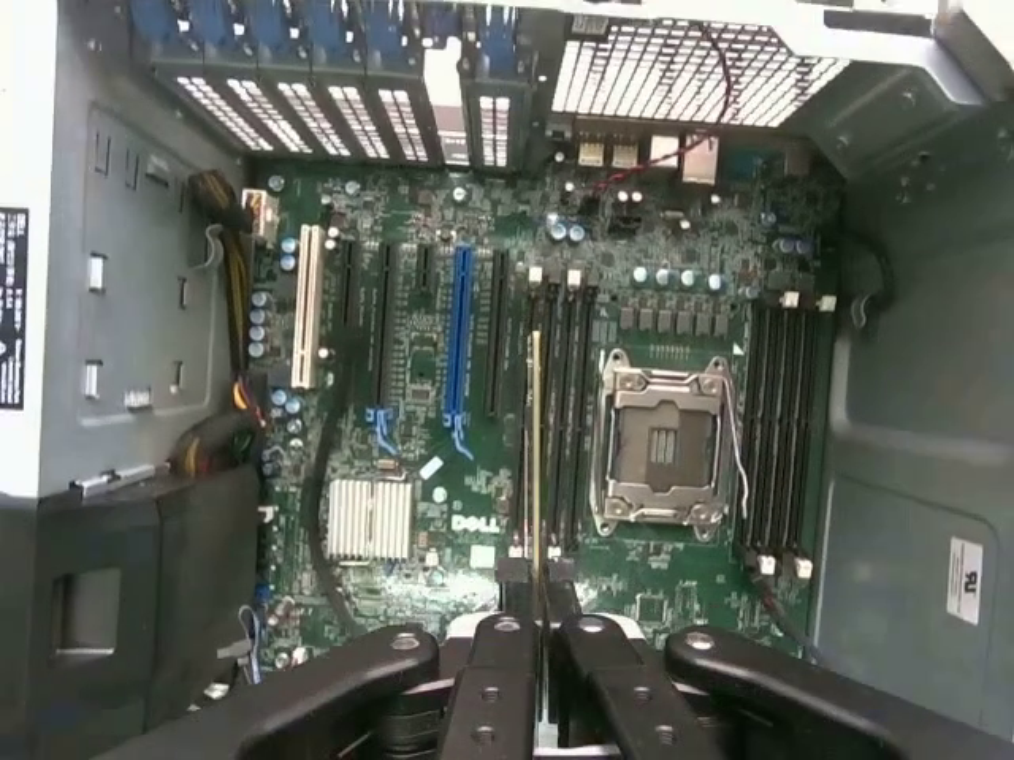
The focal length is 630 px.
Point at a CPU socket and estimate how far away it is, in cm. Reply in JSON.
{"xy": [656, 439], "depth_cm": 34.7}
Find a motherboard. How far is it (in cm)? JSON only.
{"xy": [587, 357], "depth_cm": 34.6}
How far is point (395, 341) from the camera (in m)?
0.347
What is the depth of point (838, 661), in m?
0.330
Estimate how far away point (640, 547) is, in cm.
35.1
